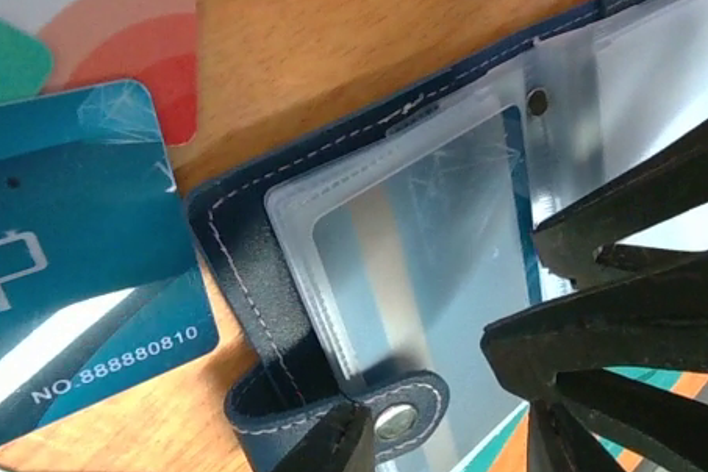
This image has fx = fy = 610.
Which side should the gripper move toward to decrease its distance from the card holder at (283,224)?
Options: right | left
left
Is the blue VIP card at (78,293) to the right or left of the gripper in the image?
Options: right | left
left
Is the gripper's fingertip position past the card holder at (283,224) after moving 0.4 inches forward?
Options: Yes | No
No
